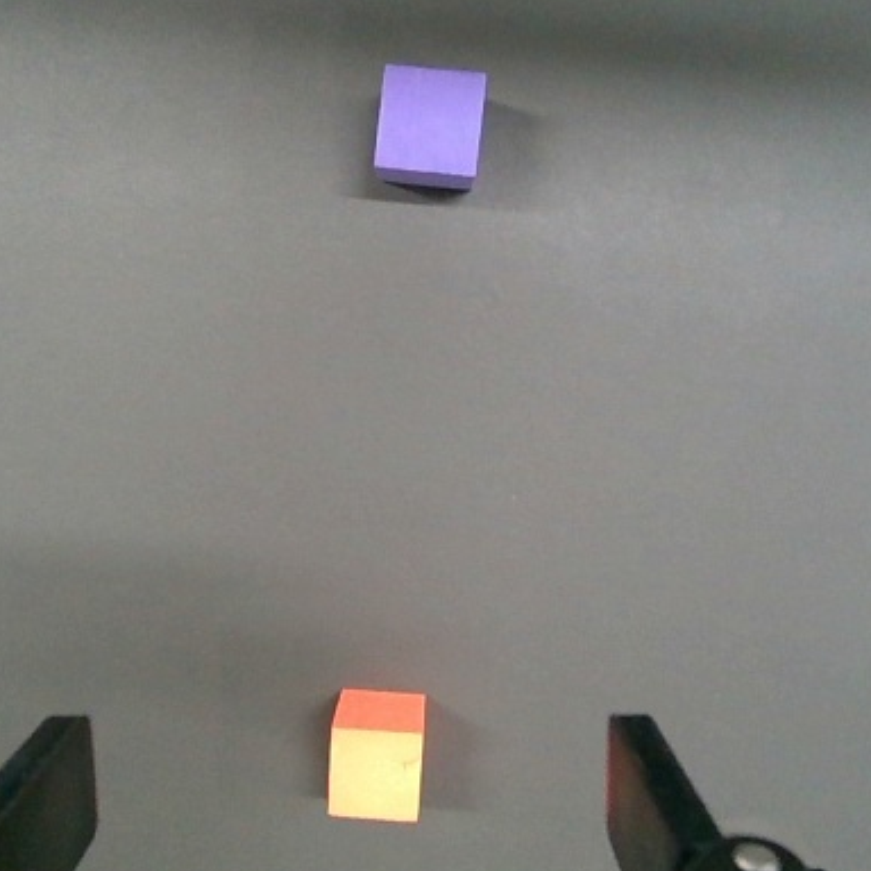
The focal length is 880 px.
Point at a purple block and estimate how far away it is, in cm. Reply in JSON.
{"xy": [427, 132], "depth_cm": 52.0}
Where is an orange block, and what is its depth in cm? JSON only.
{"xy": [377, 729], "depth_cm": 57.8}
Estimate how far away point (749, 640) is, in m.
0.611
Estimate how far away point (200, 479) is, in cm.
61.6
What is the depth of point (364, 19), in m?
0.569
